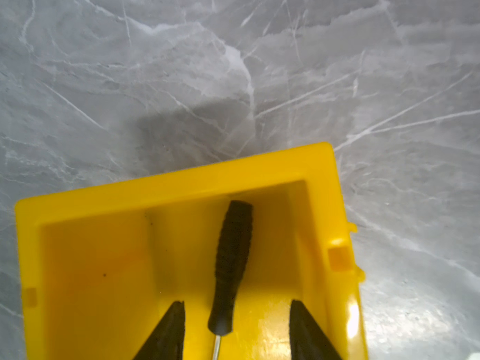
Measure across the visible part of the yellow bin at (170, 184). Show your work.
Actual size ≈ 11.7 cm
Edge pixels: (22, 289), (355, 264)
Apparent size = sqrt((355 - 22)^2 + (289 - 264)^2) = 334 px
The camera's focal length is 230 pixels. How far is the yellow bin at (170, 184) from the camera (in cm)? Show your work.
Depth = focal length * actual size / apparent size = 230 * 11.7 / 334 = 8.1 cm
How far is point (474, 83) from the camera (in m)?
0.137
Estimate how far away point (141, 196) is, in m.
0.081
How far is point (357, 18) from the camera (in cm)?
14.9
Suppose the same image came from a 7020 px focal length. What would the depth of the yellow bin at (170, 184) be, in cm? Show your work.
Depth = focal length * actual size / apparent size = 7020 * 11.7 / 334 = 245.9 cm
